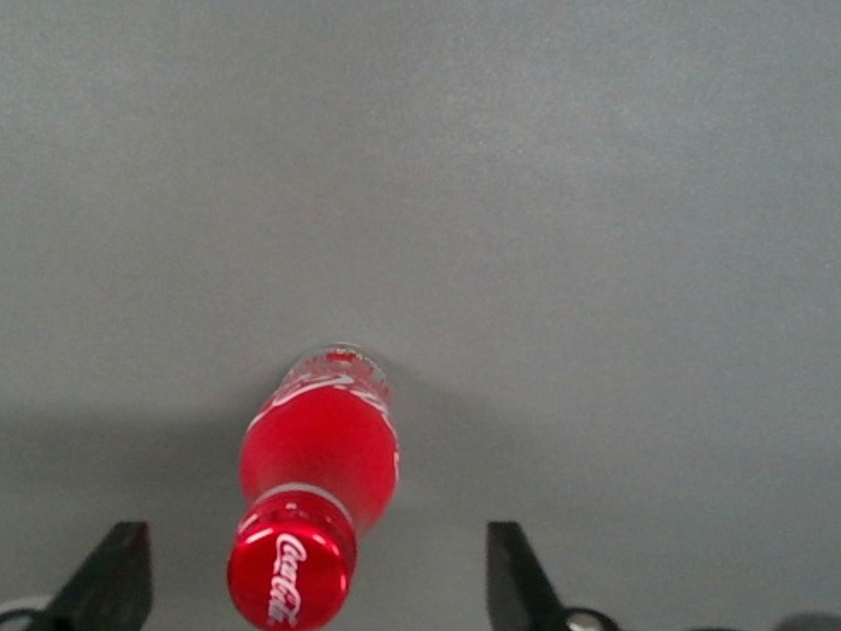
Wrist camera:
Input: Along the gripper's pointing direction, how far is the fingertip plane from the bottle (inches)? Digits only.
Output: 1.0
Input: If the jaws kept going straight ahead, would they pass within 1 inch of the bottle? (yes/no)
Output: yes
